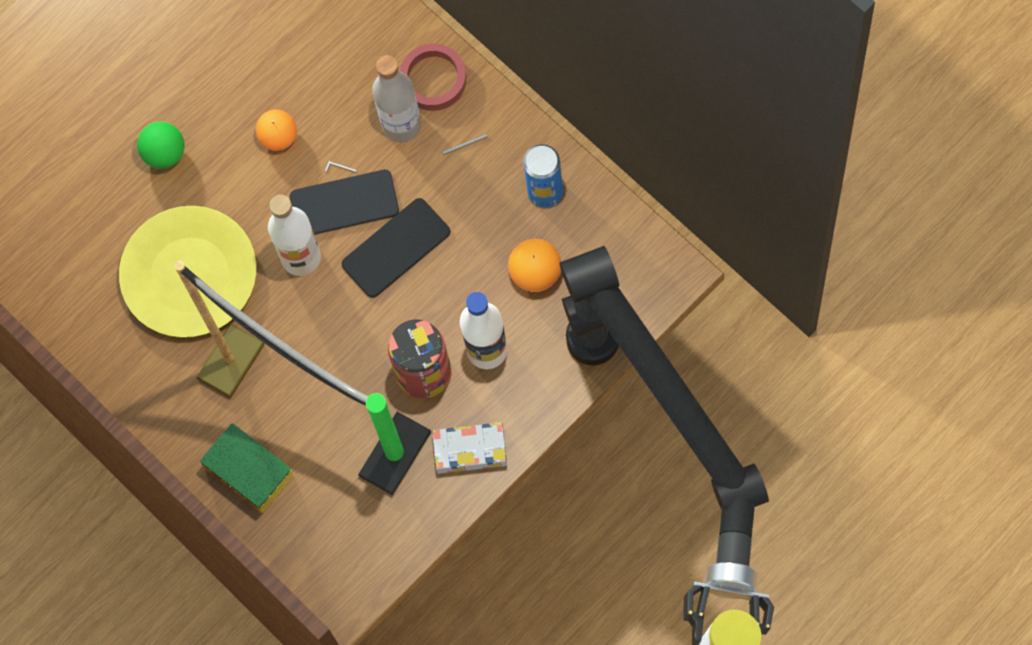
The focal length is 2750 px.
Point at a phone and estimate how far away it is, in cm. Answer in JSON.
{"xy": [347, 201], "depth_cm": 409.5}
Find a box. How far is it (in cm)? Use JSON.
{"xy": [469, 447], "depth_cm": 395.2}
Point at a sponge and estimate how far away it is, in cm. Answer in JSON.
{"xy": [247, 468], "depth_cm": 394.9}
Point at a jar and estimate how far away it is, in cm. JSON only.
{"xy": [419, 359], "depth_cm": 387.6}
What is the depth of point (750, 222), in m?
4.635
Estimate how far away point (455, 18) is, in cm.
510.8
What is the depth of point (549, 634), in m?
4.766
